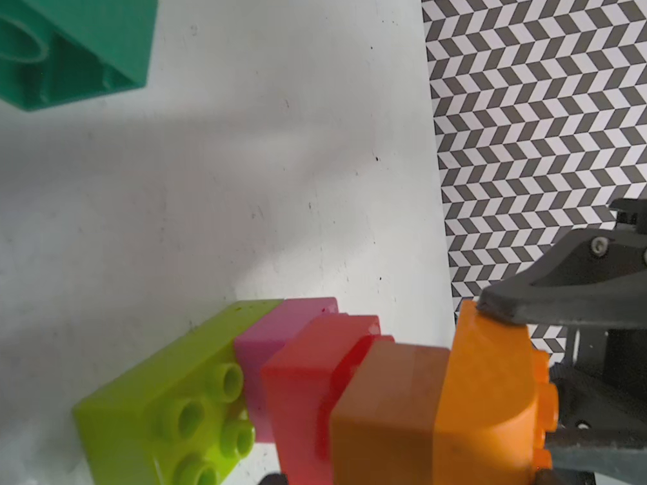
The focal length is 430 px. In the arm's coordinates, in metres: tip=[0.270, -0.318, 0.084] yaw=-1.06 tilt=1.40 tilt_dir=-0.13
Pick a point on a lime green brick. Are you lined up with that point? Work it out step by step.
Lime green brick: at (166, 434)
Where the gripper would land if lowered vertically: (218, 478)
Offset right in the picture ≈ -0.017 m
Offset up in the picture ≈ 0.008 m
Picture right, in the arm's axes = (cos(yaw), sin(yaw)) = (cos(-1.06), sin(-1.06)) = (0.489, -0.872)
Picture up, in the arm's axes = (-sin(yaw), cos(yaw)) = (0.872, 0.489)
Move = offset right · picture right + offset up · picture up = -0.017 · (0.489, -0.872) + 0.008 · (0.872, 0.489) = (-0.001, 0.019) m
Target = tip + move = (0.270, -0.318) + (-0.001, 0.019) = (0.269, -0.299) m
Distance to move = √((-0.001)² + 0.019²) = 0.019 m
Lined up (within 0.02 m)? 0.019 < 0.02, so yes
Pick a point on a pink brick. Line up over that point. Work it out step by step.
Pink brick: at (278, 326)
Where the gripper would land if lowered vertically: (218, 478)
Offset right in the picture ≈ 0.008 m
Offset up in the picture ≈ 0.036 m
Picture right, in the arm's axes = (cos(yaw), sin(yaw)) = (cos(-1.06), sin(-1.06)) = (0.489, -0.872)
Picture up, in the arm's axes = (-sin(yaw), cos(yaw)) = (0.872, 0.489)
Move = offset right · picture right + offset up · picture up = 0.008 · (0.489, -0.872) + 0.036 · (0.872, 0.489) = (0.035, 0.011) m
Target = tip + move = (0.270, -0.318) + (0.035, 0.011) = (0.305, -0.307) m
Distance to move = √(0.035² + 0.011²) = 0.037 m
Lined up to begin with (within 0.02 m)? 0.037 ≥ 0.02, so no
